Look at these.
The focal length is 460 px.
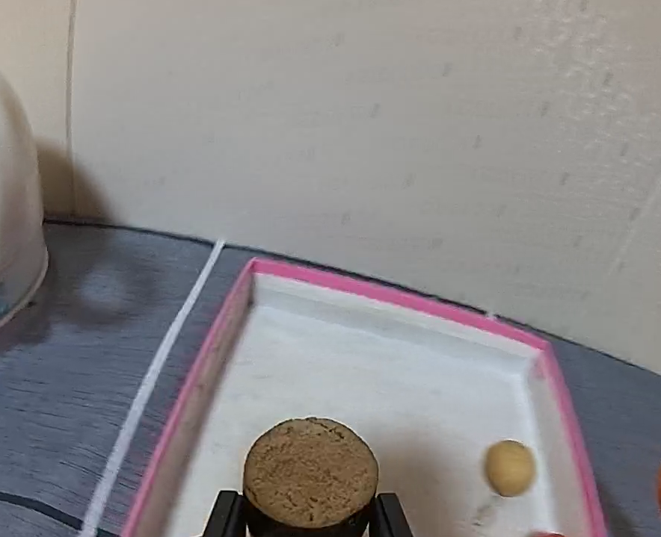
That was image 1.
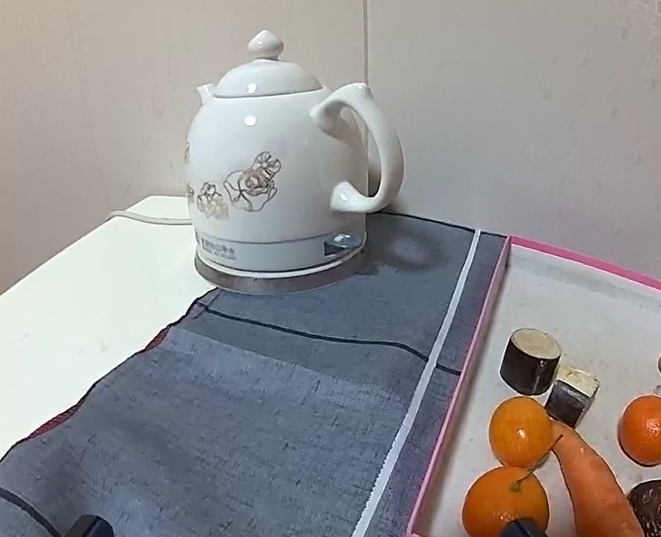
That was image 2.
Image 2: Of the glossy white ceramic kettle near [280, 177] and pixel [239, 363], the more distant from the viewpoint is the glossy white ceramic kettle near [280, 177].
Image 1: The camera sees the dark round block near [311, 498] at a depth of 0.096 m.
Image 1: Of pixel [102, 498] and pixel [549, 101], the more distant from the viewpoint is pixel [549, 101].
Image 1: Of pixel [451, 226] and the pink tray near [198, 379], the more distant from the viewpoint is pixel [451, 226].
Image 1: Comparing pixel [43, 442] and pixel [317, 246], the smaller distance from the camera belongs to pixel [43, 442].
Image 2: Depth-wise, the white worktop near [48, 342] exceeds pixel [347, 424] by 0.081 m.
